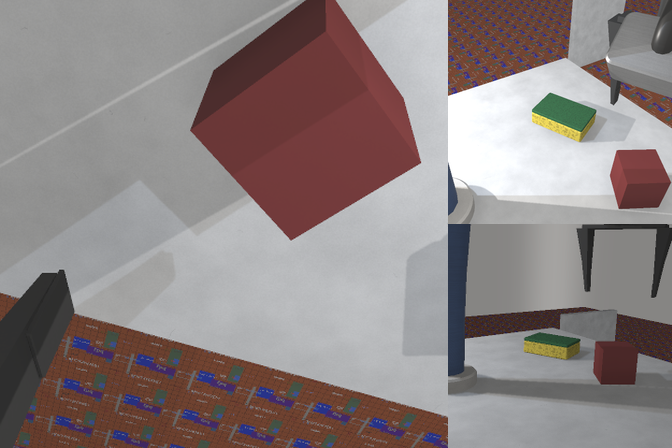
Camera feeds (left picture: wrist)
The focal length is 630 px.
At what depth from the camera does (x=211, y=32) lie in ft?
0.859

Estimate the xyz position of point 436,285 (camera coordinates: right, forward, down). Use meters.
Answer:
(0.111, 0.320, 0.032)

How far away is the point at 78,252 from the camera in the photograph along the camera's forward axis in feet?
1.104

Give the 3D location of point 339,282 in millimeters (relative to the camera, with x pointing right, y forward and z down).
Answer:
(61, 327, 31)

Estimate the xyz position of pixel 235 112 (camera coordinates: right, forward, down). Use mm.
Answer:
(4, 217, -38)

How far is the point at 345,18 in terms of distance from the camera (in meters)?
0.243

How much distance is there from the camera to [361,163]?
22.1 cm

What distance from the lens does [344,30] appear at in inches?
8.92

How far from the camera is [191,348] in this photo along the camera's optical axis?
5.034 feet

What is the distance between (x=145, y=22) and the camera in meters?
0.263

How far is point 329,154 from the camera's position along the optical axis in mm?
221

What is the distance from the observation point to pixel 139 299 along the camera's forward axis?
1.149 ft
